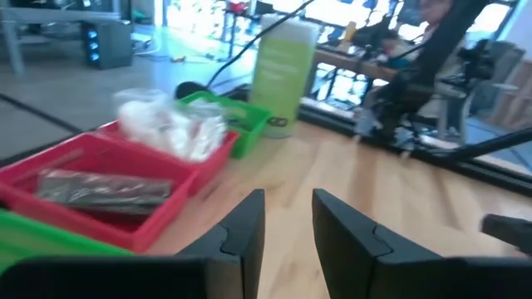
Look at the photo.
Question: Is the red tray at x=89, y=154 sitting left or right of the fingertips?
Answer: It's left for the red tray at x=89, y=154.

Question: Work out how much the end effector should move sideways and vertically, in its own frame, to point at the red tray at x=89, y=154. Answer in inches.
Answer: The gripper should go 8.9 in to the left and 2.2 in down.

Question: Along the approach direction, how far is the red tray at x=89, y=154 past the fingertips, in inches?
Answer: 8.1 in or so.

